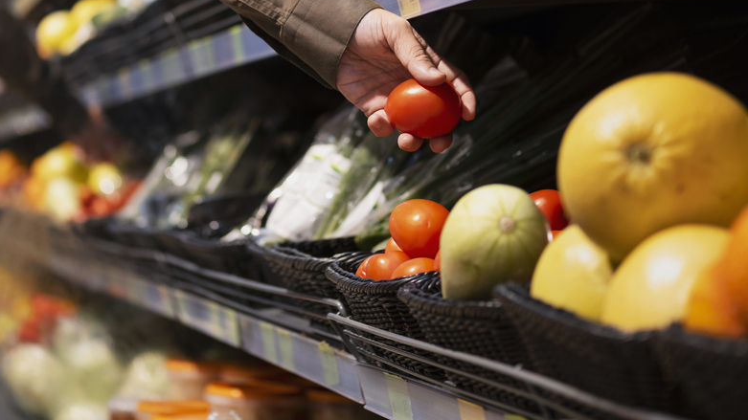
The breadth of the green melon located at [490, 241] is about 8.3cm.
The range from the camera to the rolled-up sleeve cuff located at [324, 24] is 119.1cm.
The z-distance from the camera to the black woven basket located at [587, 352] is 83.5cm.
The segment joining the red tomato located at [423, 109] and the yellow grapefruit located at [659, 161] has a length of 29.7cm.
